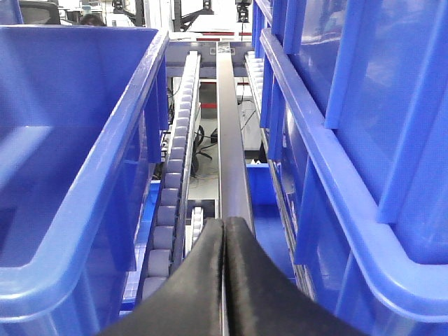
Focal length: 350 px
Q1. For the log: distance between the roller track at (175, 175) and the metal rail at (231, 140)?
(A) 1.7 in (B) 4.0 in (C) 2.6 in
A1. (B) 4.0 in

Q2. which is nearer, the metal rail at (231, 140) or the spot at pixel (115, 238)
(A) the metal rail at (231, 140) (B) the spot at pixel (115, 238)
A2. (B) the spot at pixel (115, 238)

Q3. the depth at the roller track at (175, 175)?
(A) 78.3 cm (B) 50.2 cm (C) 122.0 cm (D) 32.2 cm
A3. (B) 50.2 cm

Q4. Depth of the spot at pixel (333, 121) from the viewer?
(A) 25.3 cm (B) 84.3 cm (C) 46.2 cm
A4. (A) 25.3 cm

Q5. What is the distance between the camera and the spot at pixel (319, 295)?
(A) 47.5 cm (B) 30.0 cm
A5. (B) 30.0 cm

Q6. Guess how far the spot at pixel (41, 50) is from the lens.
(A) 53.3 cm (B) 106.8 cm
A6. (A) 53.3 cm

